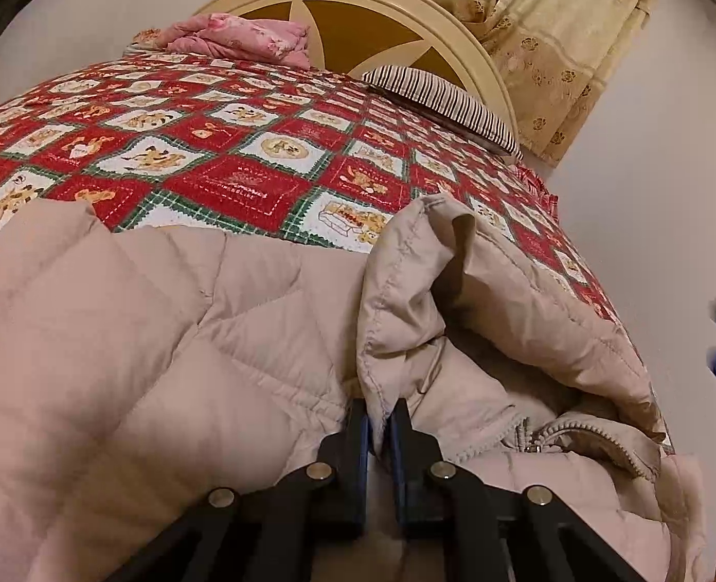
Input: Point <129, 348> further away than point <345, 86>? True or false?
Output: false
Input: Point to a bed. It may not be in the frame, in which case answer 'absent'.
Output: <246, 177>
Input: Distance from camera: which is greater, point <415, 74> or point <126, 183>?
Output: point <415, 74>
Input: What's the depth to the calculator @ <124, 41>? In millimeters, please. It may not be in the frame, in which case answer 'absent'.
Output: absent
